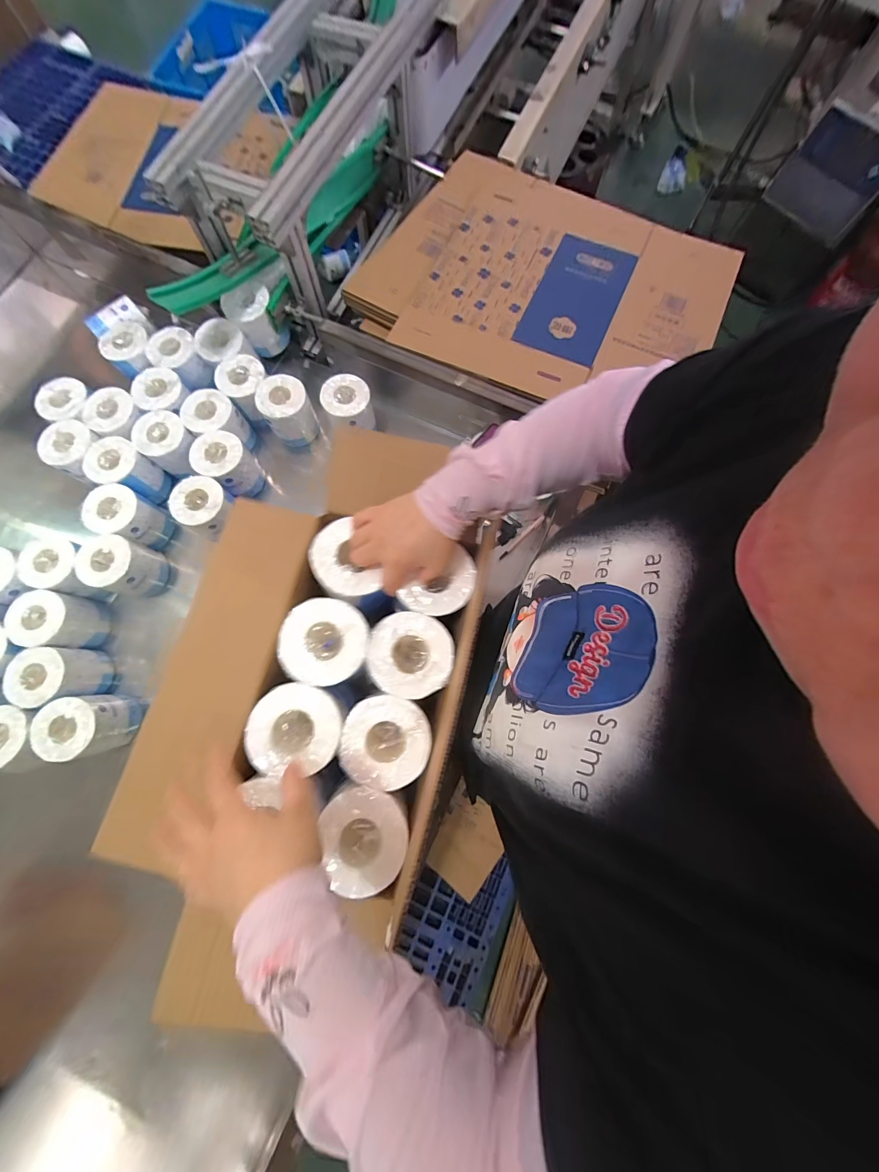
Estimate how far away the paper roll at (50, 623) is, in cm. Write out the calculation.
Edge pixels: (3, 620), (111, 621)
Actual size ≈ 20.1 cm
Size in the image = √((111 − 3)² + (621 − 620)²) = 108 px
Focal length ≈ 390 px
Depth = focal length × actual size ÷ size in the image = 390 × 20.1 ÷ 108 = 72.6 cm
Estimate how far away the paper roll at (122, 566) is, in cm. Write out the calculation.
Edge pixels: (76, 555), (170, 580)
Actual size ≈ 18.6 cm
Size in the image = √((170 − 76)² + (580 − 555)²) = 97 px
Depth = focal length × actual size ÷ size in the image = 390 × 18.6 ÷ 97 = 74.8 cm
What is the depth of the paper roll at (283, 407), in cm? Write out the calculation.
Edge pixels: (271, 375), (302, 449)
Actual size ≈ 16.7 cm
Size in the image = √((302 − 271)² + (449 − 375)²) = 80 px
Depth = focal length × actual size ÷ size in the image = 390 × 16.7 ÷ 80 = 81.4 cm
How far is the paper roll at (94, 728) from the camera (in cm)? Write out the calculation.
Edge pixels: (28, 731), (140, 724)
Actual size ≈ 19.4 cm
Size in the image = √((140 − 28)² + (731 − 724)²) = 112 px
Depth = focal length × actual size ÷ size in the image = 390 × 19.4 ÷ 112 = 67.6 cm
